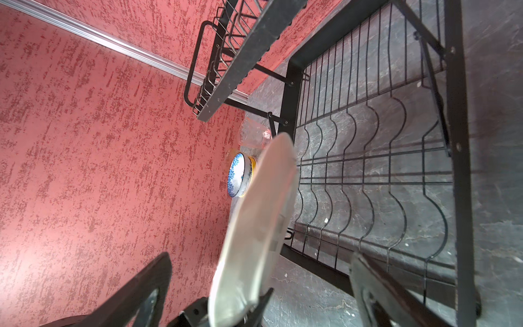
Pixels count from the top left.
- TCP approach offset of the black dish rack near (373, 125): 20.5 cm
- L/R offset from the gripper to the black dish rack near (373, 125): Right by 17.6 cm
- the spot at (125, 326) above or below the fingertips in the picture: Below
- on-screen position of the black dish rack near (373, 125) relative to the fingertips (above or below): Above
